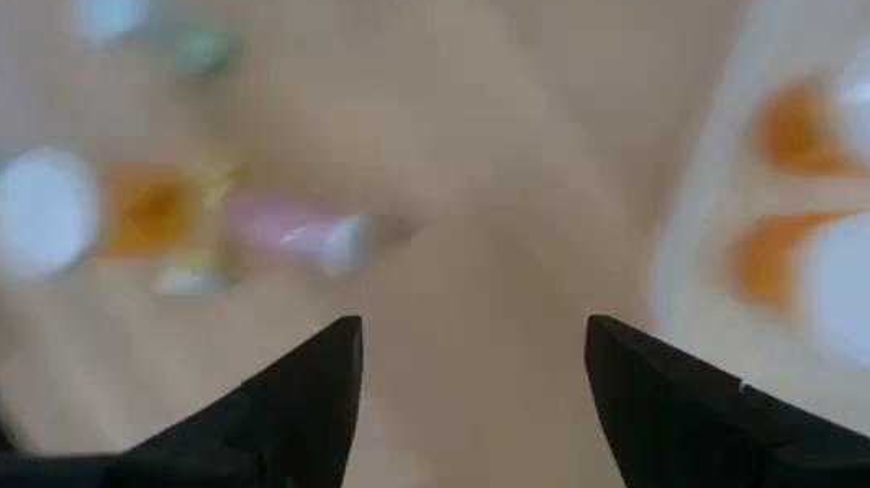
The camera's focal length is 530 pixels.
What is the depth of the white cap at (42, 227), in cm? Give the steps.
Actual size ≈ 4.9 cm
Edge pixels: (42, 148), (42, 277)
Apparent size = 277 - 148 = 129 px
Depth = focal length * actual size / apparent size = 530 * 4.9 / 129 = 20.1 cm
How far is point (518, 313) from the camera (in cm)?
23.6
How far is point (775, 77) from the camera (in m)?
0.210
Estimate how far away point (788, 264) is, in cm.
16.0
